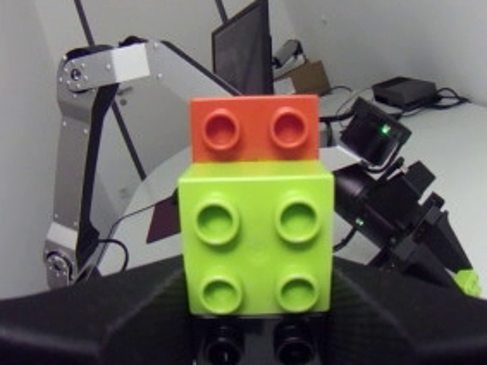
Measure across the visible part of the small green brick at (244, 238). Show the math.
Actual size ~ 3.3 cm
Opposite edges: (182, 240), (330, 236)
Size in the image = sqrt((330 - 182)**2 + (240 - 236)**2) = 148 px
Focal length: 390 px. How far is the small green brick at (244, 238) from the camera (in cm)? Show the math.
Distance from the camera = focal length * actual size / size in the image = 390 * 3.3 / 148 = 8.7 cm
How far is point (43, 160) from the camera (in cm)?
205.3
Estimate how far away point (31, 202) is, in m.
1.792
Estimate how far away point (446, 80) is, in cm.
106.3
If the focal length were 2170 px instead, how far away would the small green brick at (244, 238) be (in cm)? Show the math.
Distance from the camera = focal length * actual size / size in the image = 2170 * 3.3 / 148 = 48.4 cm
